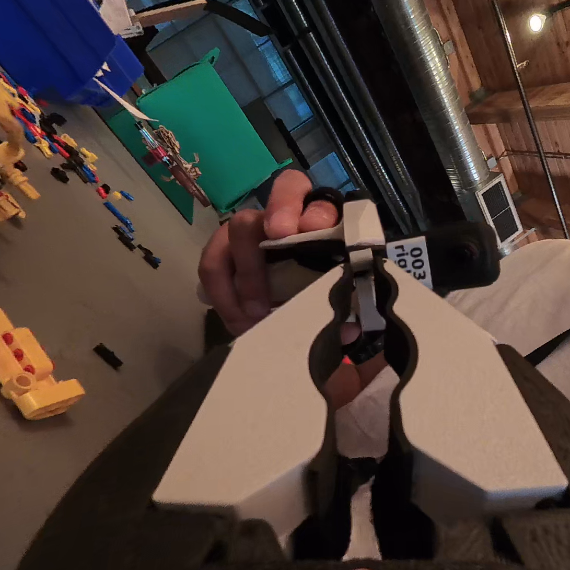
**Question:** Check if the surface at (76, 129) is closer to camera than the surface at (539, 426).
**Answer:** no

**Question:** If I drew a straight line from the surface at (410, 45) to the surface at (218, 397), how long would it be? Round it.
**Answer:** It's about 403 centimeters.

**Question:** What is the distance between the camera and the surface at (489, 210)? Round it.
**Answer:** 379 centimeters or so.

**Question:** What's the distance from my viewpoint to the surface at (485, 87)? Round it.
**Answer:** Its depth is about 405 centimeters.

**Question:** What depth would a depth sensor at the camera report for the surface at (463, 306)? Round it.
**Answer:** 39 centimeters or so.

**Question:** Say whether the surface at (218, 397) is located less than 10 centimeters from the camera that shot this.
**Answer:** yes

**Question:** Depth estimate for the surface at (410, 45), please. Round it.
**Answer:** Maybe 342 centimeters.

